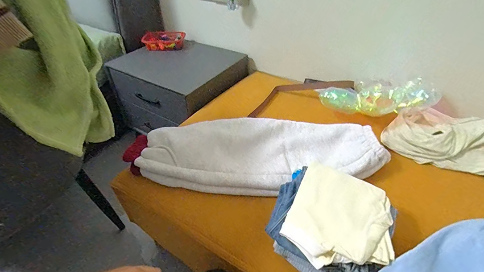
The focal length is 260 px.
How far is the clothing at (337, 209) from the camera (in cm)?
44.4
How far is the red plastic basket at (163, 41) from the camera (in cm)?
116.5
